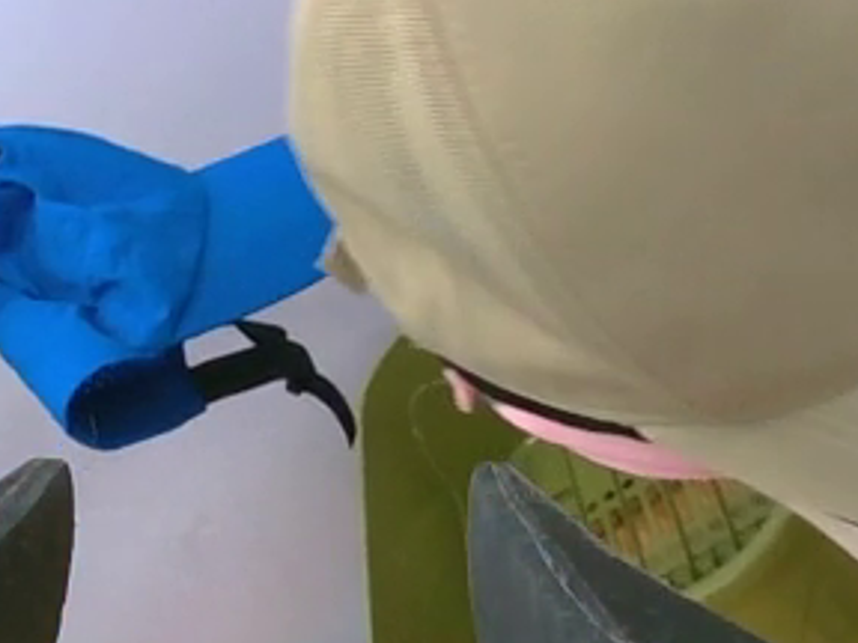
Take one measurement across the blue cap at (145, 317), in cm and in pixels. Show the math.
Real size ≈ 12.2 cm
Edges: (141, 437), (152, 158)
Size in pixels = √((152 − 141)² + (437 − 158)²) = 279 px
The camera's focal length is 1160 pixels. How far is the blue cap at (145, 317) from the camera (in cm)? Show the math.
Distance = focal length × real size ÷ size in pixels = 1160 × 12.2 ÷ 279 = 50.7 cm
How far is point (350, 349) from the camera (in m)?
0.926
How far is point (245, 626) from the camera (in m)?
0.931
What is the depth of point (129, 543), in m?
0.880
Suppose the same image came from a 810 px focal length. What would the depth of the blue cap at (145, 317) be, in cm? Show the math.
Distance = focal length × real size ÷ size in pixels = 810 × 12.2 ÷ 279 = 35.4 cm
